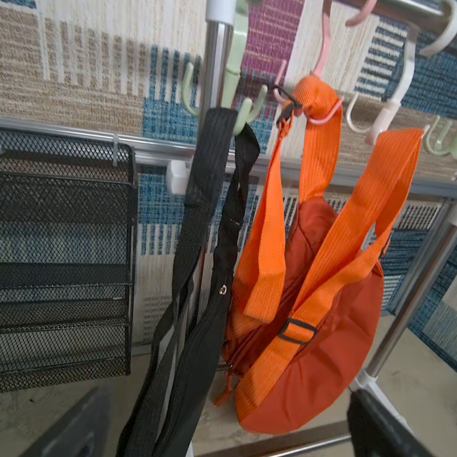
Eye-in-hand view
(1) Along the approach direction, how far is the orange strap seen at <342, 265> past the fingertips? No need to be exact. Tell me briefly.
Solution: It's 205 millimeters.
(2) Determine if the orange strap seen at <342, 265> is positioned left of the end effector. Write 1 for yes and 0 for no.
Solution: 0
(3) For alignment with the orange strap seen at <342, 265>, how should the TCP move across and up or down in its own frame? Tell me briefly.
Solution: Move the gripper 121 millimeters right and 71 millimeters down.
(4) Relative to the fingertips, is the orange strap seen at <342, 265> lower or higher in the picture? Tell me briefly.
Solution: In the picture, the orange strap seen at <342, 265> appears higher than the fingertips.
